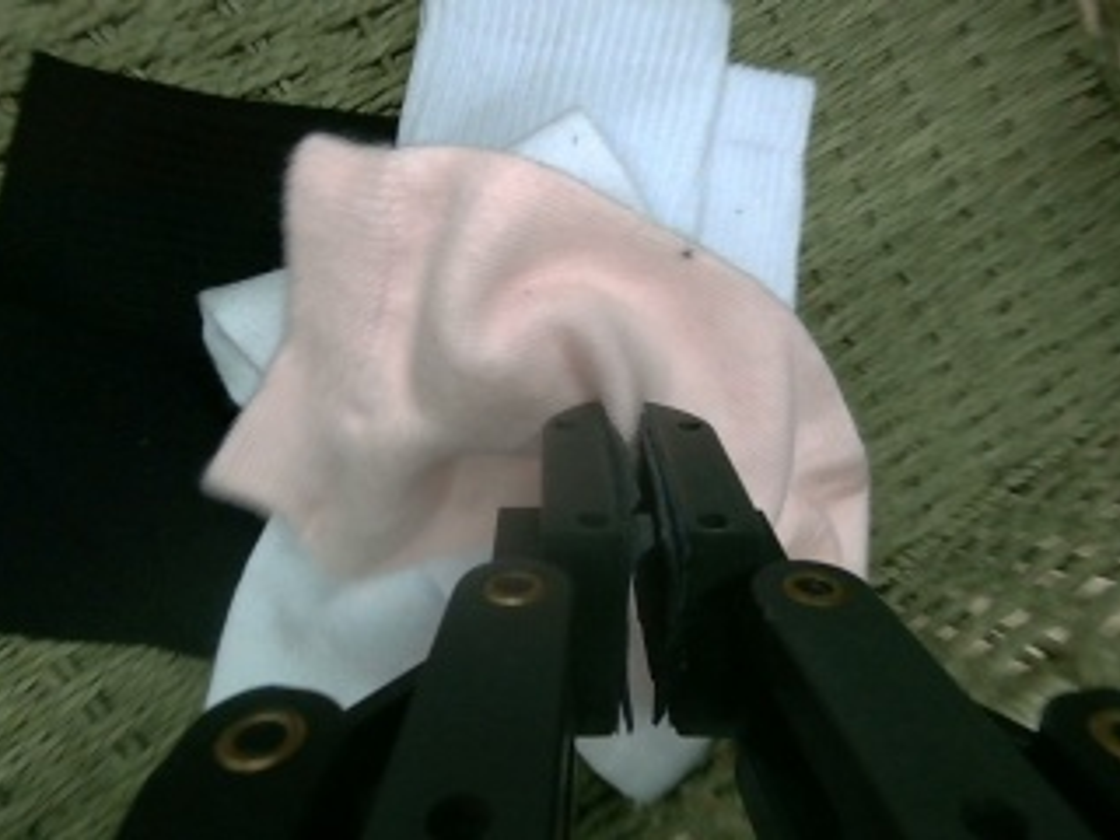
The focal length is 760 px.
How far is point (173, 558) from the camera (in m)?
0.157
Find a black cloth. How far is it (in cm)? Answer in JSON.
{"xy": [1, 404], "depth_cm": 14.0}
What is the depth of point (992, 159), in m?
0.217
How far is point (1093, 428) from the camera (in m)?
0.224
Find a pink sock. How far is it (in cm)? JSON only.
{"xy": [491, 351], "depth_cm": 11.8}
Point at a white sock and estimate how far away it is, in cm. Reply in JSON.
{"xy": [631, 106], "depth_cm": 17.2}
